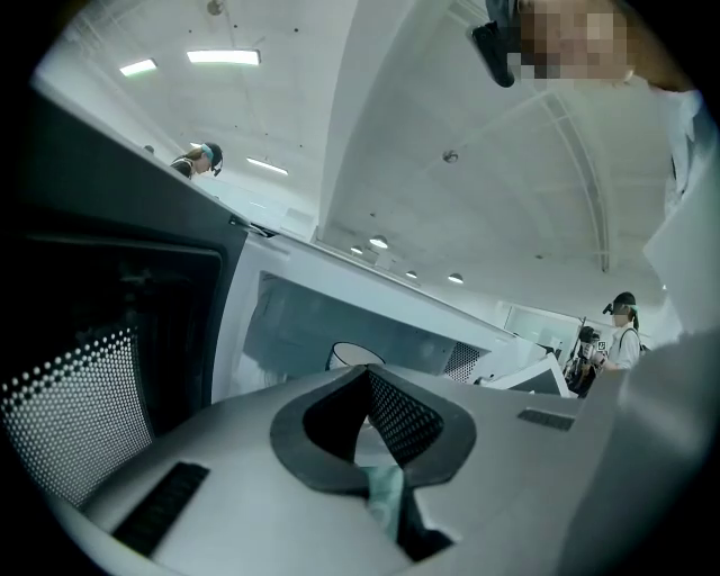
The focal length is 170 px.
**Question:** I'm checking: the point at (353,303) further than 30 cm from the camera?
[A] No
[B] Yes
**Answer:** A

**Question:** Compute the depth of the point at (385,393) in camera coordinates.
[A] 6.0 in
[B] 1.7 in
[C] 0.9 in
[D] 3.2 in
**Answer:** D

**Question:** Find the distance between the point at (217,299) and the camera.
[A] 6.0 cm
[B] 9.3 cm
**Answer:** B

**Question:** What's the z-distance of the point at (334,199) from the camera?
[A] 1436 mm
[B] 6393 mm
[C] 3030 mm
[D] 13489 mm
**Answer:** C

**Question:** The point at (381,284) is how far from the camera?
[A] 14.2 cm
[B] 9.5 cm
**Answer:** A

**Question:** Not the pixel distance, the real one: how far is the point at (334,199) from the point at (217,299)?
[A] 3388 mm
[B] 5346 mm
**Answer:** A

